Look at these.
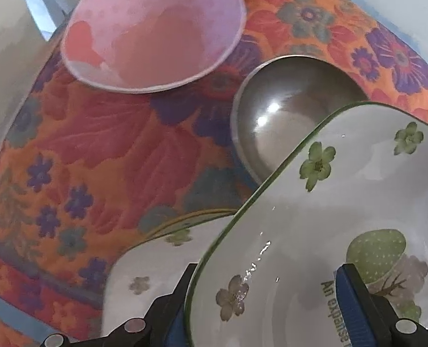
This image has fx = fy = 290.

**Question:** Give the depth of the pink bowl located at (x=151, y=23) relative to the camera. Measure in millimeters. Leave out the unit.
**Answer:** 250

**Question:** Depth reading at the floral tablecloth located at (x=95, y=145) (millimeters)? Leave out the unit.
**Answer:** 230

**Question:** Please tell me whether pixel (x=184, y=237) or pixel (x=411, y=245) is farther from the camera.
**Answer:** pixel (x=184, y=237)

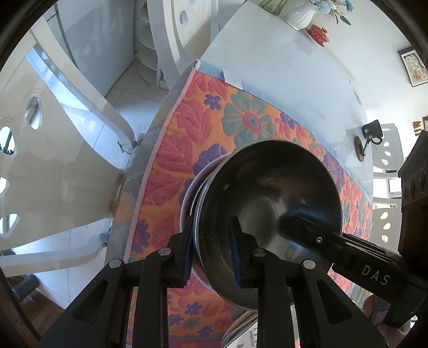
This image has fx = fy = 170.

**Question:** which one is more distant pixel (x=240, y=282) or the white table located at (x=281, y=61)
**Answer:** white table located at (x=281, y=61)

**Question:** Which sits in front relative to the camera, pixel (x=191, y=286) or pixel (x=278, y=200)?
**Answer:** pixel (x=278, y=200)

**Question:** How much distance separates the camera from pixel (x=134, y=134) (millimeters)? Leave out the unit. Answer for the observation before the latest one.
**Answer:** 235

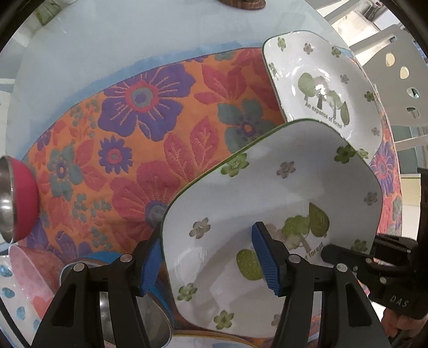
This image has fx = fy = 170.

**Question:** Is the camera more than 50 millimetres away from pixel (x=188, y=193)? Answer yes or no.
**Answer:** yes

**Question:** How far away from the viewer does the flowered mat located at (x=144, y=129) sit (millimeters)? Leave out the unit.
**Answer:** 149

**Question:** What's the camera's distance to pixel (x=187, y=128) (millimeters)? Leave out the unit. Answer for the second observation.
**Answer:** 198

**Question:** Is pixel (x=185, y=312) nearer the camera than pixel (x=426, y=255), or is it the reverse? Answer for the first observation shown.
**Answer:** pixel (x=185, y=312)

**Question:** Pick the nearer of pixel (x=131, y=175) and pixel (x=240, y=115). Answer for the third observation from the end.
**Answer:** pixel (x=240, y=115)

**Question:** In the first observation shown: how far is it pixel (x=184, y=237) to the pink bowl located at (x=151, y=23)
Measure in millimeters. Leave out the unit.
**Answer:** 201

